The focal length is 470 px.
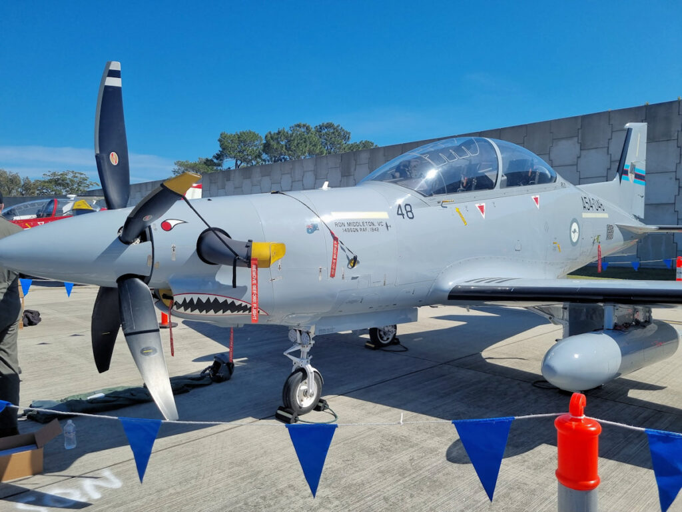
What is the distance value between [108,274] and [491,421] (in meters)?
2.90

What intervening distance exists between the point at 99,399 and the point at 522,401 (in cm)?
466

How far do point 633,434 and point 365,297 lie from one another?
279 centimetres

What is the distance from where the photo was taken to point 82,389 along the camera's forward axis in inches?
223

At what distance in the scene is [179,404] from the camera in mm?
5164

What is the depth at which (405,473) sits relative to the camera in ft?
11.9

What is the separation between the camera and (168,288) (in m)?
3.95

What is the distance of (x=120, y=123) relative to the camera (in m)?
4.00

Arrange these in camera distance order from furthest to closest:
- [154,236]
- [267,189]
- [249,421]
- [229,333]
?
[267,189] > [229,333] > [249,421] > [154,236]

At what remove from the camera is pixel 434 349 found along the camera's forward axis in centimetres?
777

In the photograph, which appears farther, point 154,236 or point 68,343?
point 68,343

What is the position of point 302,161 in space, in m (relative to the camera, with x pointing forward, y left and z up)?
(27.39, 2.27, 5.49)

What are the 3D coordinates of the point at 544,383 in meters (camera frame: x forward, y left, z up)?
(5.89, -2.55, -1.60)

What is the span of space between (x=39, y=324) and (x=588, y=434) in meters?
10.7

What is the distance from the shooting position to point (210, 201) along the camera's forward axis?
4156 mm

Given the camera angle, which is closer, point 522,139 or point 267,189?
point 522,139

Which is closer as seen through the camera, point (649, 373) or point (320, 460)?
point (320, 460)

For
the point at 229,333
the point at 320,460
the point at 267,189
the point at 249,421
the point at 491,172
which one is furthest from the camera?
the point at 267,189

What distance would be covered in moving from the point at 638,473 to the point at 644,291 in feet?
5.85

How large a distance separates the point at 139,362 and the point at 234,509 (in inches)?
48.5

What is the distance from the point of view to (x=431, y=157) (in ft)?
18.4

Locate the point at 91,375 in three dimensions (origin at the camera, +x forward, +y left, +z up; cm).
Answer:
(624, 331, -158)

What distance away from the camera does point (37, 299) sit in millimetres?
13953
